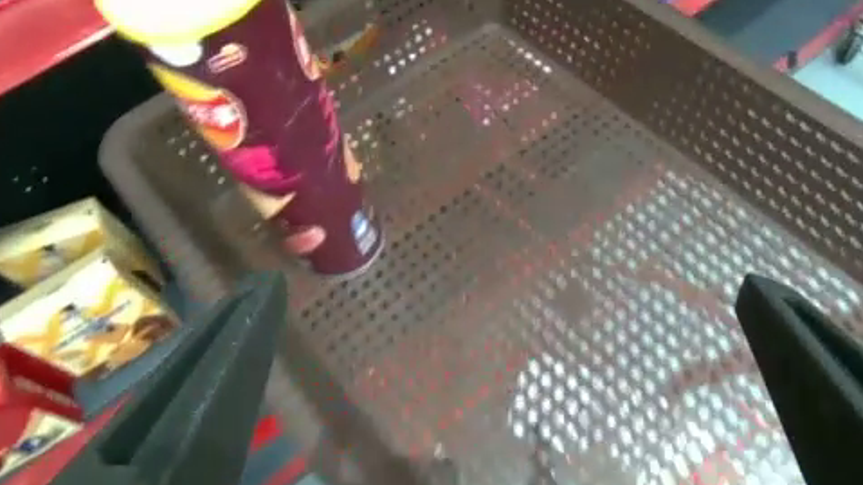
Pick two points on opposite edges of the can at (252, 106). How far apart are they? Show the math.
Real size ~ 6.6 cm
Edges: (209, 142), (314, 57)
Size in the image = sqrt((314 - 209)**2 + (142 - 57)**2) = 135 px
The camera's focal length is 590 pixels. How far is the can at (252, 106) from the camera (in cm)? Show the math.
Distance = focal length * real size / size in the image = 590 * 6.6 / 135 = 28.8 cm
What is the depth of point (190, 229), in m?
0.374
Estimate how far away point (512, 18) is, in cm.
50.4
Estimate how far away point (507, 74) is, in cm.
49.5
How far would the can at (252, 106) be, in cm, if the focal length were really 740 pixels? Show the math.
Distance = focal length * real size / size in the image = 740 * 6.6 / 135 = 36.2 cm
